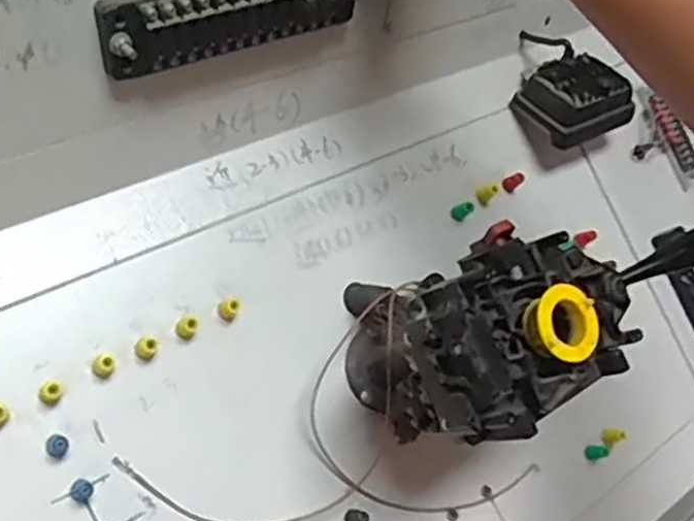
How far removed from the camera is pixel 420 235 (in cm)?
66.6

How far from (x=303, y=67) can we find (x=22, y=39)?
0.717 feet

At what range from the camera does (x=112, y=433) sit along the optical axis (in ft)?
1.673

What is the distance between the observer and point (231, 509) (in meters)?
0.532

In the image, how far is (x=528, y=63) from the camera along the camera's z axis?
77.6 cm

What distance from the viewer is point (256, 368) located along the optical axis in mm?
562

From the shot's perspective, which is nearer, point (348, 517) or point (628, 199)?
point (348, 517)

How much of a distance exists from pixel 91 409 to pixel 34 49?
0.230 m

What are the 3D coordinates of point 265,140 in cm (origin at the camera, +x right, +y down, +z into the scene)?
(-6.5, -9.6, 61.6)

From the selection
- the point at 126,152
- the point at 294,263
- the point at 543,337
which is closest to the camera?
the point at 543,337

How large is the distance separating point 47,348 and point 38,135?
5.42 inches

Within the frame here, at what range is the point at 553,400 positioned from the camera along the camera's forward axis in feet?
1.436

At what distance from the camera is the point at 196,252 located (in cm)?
56.6

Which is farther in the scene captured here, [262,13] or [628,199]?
[628,199]

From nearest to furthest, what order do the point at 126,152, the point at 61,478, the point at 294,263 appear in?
the point at 61,478
the point at 126,152
the point at 294,263

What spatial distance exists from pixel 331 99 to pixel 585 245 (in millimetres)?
289

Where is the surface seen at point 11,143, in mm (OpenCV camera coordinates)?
(-208, -72, 483)

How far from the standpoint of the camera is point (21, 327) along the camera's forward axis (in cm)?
50.2

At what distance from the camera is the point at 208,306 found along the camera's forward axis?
557 millimetres

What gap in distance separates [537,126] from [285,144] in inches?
9.81

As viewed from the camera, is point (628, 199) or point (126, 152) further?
point (628, 199)

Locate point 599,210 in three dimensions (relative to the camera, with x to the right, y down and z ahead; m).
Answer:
(0.253, -0.050, 0.752)

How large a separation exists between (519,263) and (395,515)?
0.771 feet
